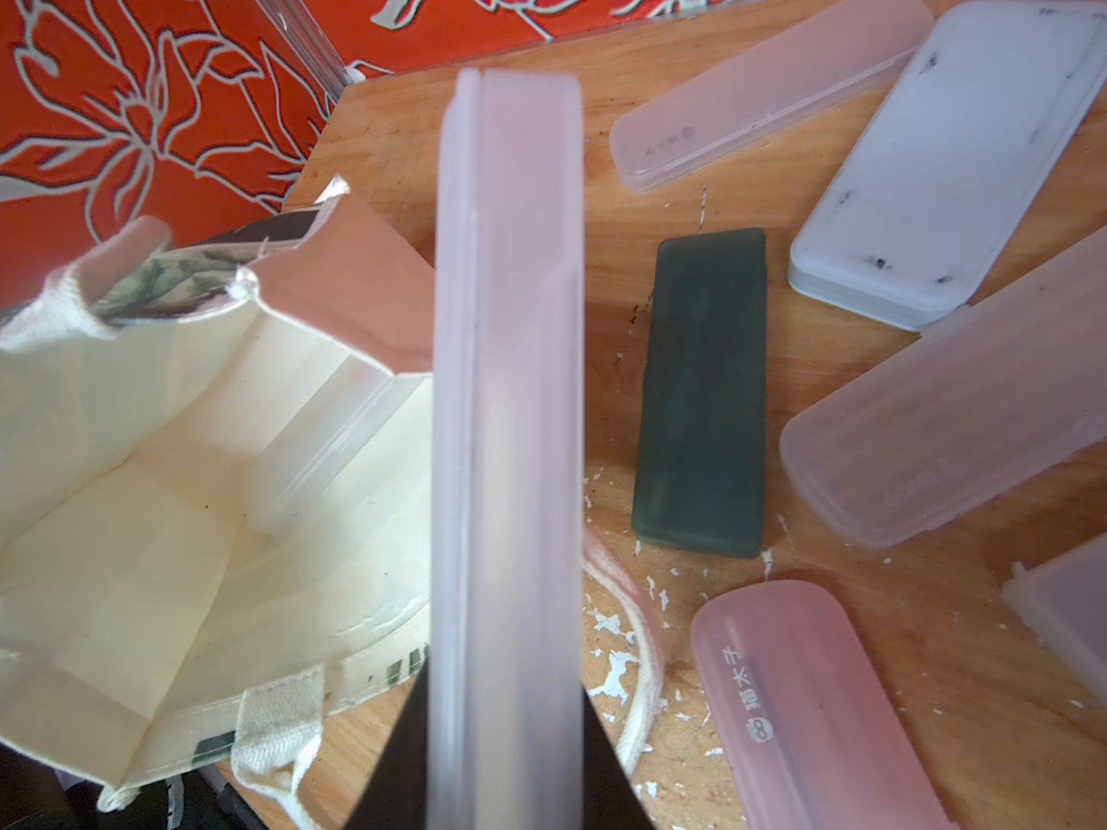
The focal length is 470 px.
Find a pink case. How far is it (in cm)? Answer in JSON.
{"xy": [827, 770], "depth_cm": 21.5}
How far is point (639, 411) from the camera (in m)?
0.326
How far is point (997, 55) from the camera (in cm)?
27.9
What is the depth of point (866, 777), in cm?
20.9
